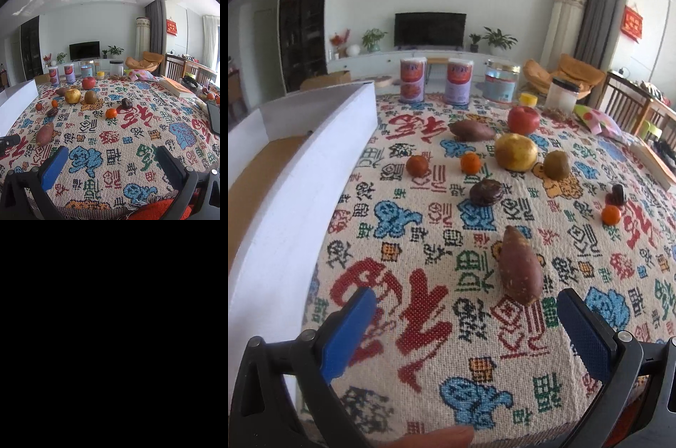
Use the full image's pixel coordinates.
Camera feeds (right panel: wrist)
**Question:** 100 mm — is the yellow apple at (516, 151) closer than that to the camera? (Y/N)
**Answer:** N

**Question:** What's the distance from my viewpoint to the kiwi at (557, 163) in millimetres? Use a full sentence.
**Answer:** From the lens, the kiwi at (557, 163) is about 302 mm away.

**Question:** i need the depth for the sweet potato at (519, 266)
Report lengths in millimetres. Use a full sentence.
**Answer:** Along the camera's viewing axis, the sweet potato at (519, 266) is 182 mm out.

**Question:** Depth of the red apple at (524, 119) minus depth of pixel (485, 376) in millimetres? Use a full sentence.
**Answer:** The distance from the camera to the red apple at (524, 119) minus the distance to pixel (485, 376) comes out to 224 mm.

